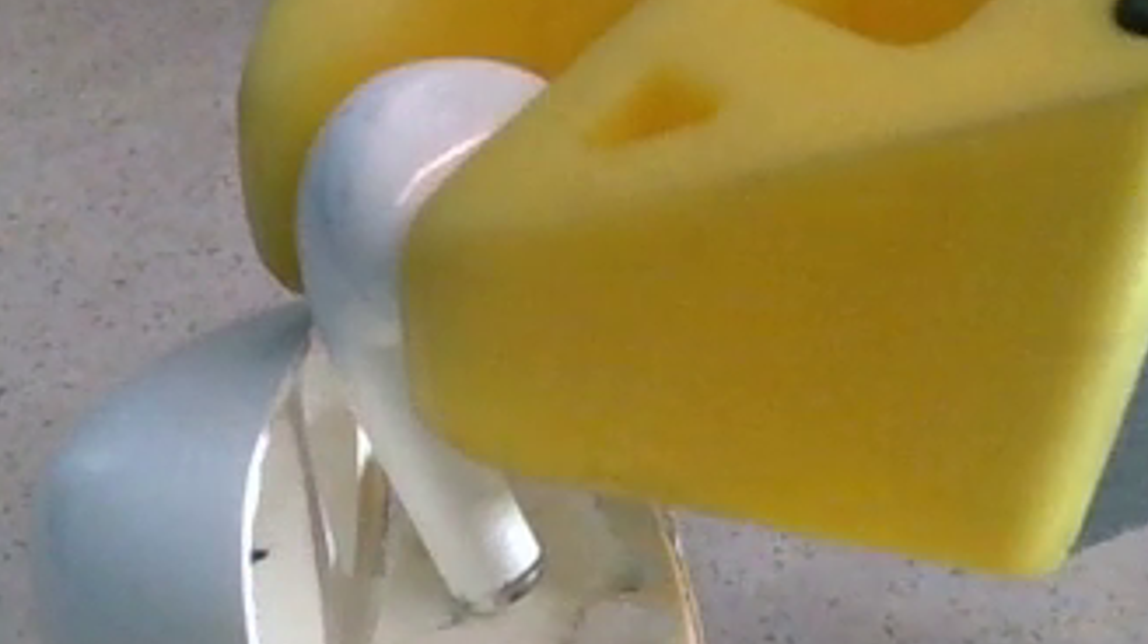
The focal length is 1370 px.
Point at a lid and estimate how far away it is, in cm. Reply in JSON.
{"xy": [208, 614], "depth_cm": 6.2}
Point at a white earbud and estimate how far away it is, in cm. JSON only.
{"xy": [418, 117], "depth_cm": 6.8}
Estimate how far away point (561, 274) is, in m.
0.063
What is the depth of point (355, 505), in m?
0.078
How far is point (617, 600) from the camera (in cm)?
8.2
